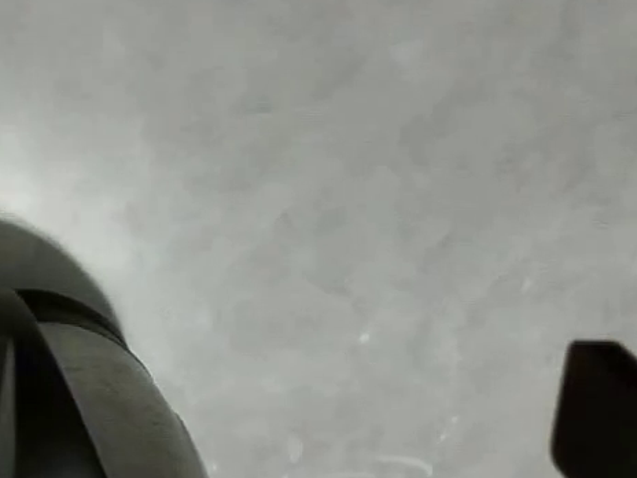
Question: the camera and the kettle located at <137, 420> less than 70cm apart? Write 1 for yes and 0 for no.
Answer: 1

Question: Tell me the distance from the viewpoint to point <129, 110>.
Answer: 54.3cm

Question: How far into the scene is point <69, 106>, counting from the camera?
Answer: 52.6cm

